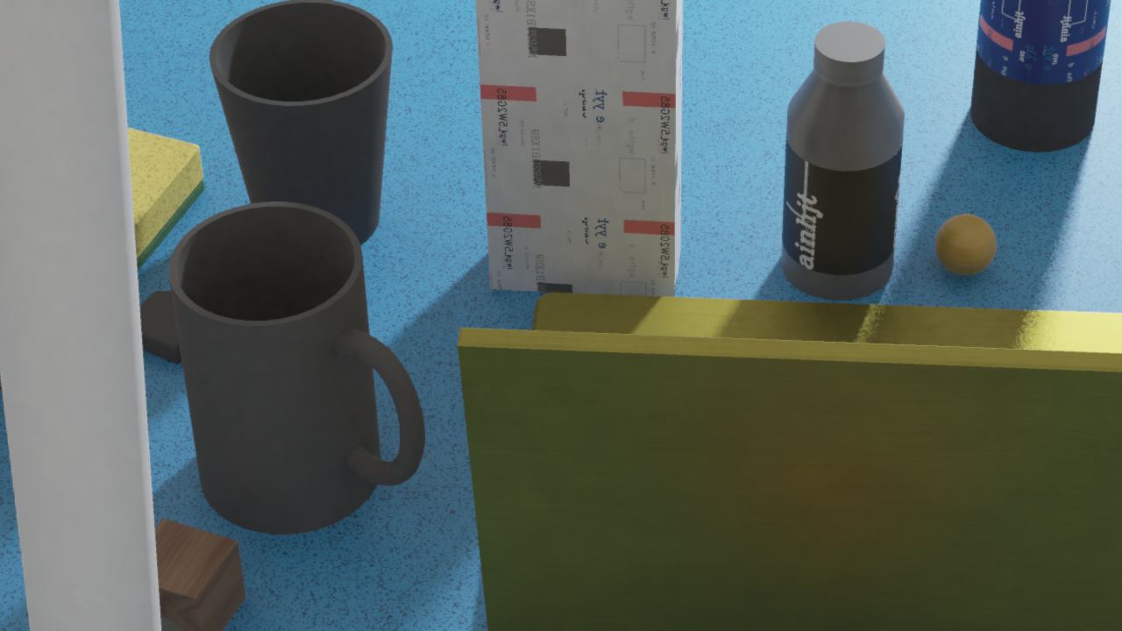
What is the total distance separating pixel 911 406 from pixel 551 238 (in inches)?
12.53

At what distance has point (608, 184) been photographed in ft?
3.91

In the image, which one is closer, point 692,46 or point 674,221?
point 674,221

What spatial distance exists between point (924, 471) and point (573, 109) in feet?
0.92

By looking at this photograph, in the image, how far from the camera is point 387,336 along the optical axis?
1.22 metres

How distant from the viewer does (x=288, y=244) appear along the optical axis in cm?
111.8

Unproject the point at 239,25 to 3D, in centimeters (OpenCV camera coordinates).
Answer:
(-14.5, -13.1, 123.5)

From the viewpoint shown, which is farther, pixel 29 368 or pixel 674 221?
pixel 674 221

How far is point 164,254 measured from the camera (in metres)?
1.26

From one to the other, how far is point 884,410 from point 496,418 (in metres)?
0.13

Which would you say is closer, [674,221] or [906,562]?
[906,562]

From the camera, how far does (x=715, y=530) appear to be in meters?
0.99

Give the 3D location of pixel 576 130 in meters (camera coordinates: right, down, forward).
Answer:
(0.007, -0.079, 1.173)

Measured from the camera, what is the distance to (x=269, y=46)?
1252mm

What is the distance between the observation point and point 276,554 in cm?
111.6

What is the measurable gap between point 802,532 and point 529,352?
137 mm

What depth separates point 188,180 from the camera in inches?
50.31
